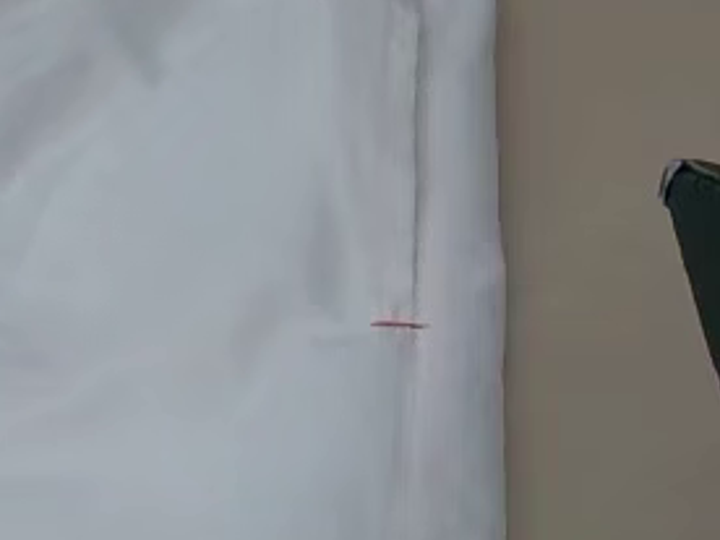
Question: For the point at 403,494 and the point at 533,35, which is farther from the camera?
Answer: the point at 533,35

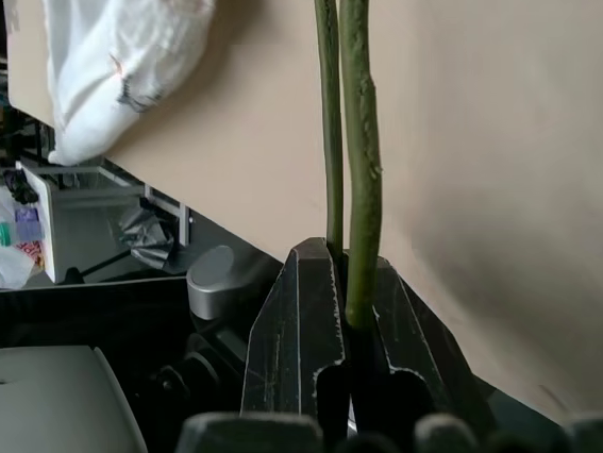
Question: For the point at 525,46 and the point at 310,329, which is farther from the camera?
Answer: the point at 525,46

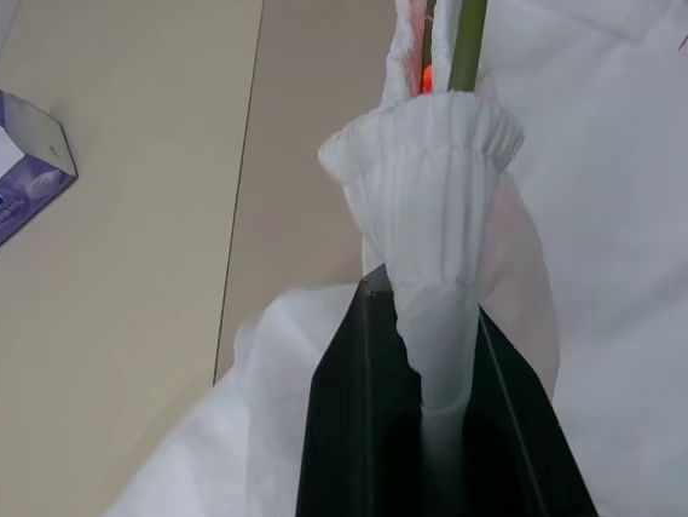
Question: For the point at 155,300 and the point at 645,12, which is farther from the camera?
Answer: the point at 155,300

